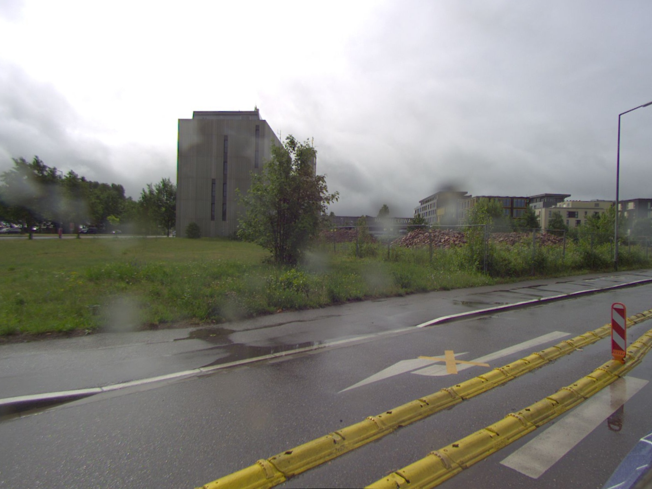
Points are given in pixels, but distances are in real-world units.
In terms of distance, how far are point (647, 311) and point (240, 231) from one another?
12694mm

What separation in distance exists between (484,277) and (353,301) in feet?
20.3

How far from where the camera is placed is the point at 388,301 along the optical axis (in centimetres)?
932

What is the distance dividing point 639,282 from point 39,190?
201ft

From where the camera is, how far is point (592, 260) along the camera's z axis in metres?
20.6

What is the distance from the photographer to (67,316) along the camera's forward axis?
20.9 feet

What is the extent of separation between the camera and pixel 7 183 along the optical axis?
50825mm

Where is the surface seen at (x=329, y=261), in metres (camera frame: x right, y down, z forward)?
(0.19, 0.84, 20.57)

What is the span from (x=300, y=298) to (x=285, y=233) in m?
8.39

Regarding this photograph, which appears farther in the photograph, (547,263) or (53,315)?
(547,263)

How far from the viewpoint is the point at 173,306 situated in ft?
24.8

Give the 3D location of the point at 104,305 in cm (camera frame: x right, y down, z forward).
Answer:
(-380, 101, 698)

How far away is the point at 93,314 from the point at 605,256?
24.4m

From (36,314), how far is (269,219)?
36.3ft

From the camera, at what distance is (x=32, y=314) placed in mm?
6220

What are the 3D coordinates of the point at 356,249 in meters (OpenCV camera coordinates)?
(1.85, 0.26, 24.35)

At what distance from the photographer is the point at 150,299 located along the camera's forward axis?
25.9ft

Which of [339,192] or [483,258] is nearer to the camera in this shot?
[483,258]

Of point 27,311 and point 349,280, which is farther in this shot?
point 349,280

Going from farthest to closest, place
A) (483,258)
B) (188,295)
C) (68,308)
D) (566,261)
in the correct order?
(566,261)
(483,258)
(188,295)
(68,308)

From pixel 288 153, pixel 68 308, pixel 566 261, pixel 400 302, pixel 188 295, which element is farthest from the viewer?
pixel 566 261

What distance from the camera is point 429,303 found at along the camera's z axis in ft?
30.2

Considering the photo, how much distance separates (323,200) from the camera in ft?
56.3
